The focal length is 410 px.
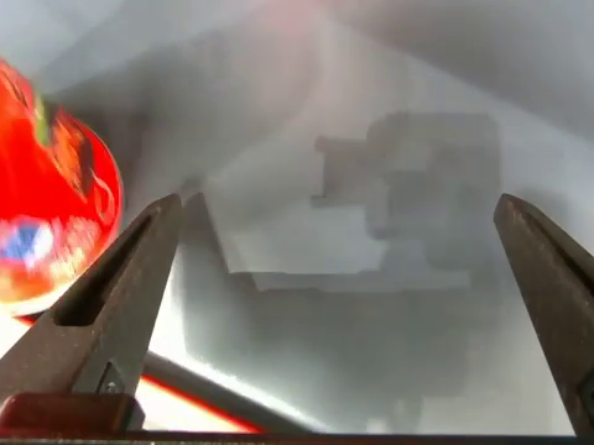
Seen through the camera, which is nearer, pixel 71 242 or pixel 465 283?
pixel 71 242

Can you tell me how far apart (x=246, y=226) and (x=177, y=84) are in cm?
5.8

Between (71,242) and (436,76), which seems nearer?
(71,242)

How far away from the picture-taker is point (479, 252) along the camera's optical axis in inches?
5.58

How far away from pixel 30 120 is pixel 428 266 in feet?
0.399

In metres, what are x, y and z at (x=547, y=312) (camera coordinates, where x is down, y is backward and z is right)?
(0.021, -0.094, 0.059)

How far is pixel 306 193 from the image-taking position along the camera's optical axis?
0.142 metres

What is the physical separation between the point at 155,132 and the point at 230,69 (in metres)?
0.036

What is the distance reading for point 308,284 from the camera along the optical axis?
136mm

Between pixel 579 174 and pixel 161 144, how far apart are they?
0.153m

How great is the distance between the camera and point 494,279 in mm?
140

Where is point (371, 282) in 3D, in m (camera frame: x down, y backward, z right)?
(0.021, -0.138, 0.026)

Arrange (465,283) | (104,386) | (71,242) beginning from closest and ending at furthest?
(104,386) < (71,242) < (465,283)

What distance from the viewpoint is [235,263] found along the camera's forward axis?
0.136m

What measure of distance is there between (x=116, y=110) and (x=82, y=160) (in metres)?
0.038

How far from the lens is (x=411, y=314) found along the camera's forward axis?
0.447 feet

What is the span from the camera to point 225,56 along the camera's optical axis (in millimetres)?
151

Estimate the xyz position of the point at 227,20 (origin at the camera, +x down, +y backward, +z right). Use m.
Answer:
(-0.076, -0.154, -0.026)

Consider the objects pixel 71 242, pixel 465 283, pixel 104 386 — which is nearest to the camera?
pixel 104 386

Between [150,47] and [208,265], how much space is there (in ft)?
0.274

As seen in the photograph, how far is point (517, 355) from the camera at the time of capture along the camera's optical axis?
136mm

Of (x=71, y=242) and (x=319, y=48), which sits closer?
(x=71, y=242)

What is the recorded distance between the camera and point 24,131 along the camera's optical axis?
3.56 inches
